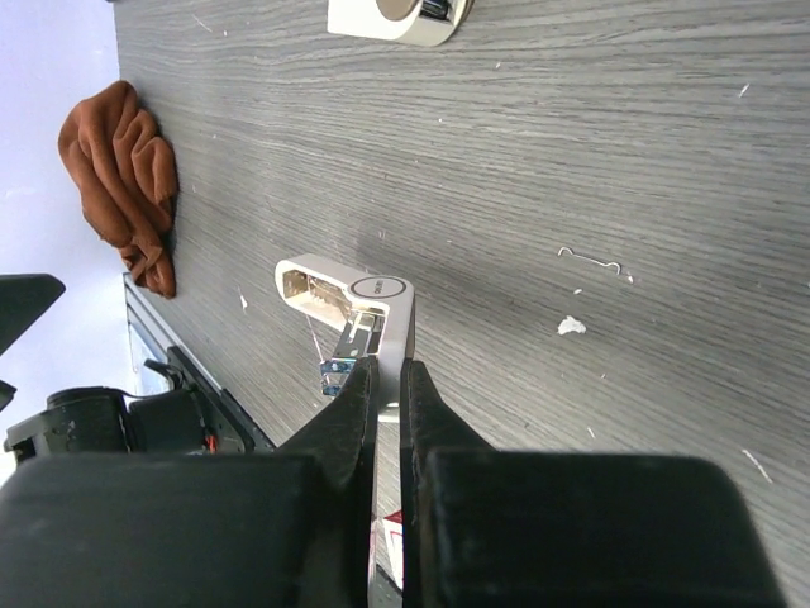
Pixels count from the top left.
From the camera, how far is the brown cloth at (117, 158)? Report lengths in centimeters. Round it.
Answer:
Maybe 45 centimeters.
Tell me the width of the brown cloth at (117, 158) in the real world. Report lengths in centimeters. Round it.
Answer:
Maybe 9 centimeters.
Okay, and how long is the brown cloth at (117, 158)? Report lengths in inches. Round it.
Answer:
8 inches end to end.
